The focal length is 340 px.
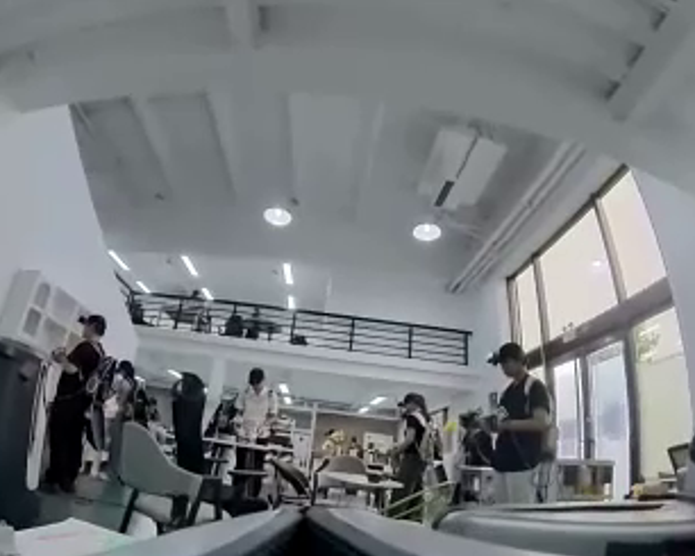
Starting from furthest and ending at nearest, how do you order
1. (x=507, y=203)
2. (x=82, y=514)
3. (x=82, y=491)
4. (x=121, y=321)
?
(x=507, y=203), (x=121, y=321), (x=82, y=491), (x=82, y=514)

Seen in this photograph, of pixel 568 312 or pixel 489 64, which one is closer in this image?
pixel 489 64

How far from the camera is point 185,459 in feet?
5.044

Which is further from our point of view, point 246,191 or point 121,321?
point 246,191

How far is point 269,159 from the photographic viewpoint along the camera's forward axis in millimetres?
6691

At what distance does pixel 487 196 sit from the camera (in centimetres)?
644.0

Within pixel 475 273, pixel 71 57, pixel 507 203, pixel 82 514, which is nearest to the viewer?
pixel 71 57

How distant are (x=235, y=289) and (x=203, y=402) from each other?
251.61 inches

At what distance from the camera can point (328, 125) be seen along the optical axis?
5920 millimetres

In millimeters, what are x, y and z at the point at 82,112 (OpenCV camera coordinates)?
(-4807, -3385, 5196)

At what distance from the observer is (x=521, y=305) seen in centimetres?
617.1

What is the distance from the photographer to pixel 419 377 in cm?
671.1

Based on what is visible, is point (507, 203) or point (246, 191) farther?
point (246, 191)

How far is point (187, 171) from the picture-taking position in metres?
6.982

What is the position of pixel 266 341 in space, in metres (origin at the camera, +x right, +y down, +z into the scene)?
(-1.602, 1.251, 6.589)

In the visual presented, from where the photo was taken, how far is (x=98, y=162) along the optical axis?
242.32 inches

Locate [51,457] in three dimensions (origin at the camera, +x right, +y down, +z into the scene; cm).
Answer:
(-261.3, 151.6, 207.6)

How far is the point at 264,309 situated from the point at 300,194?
2.630 metres

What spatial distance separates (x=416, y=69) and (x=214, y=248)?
6.454 m

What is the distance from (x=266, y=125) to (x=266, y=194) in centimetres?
172.7

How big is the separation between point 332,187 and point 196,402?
6.086 meters

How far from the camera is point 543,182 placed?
4.815 meters

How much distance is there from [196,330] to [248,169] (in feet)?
11.693
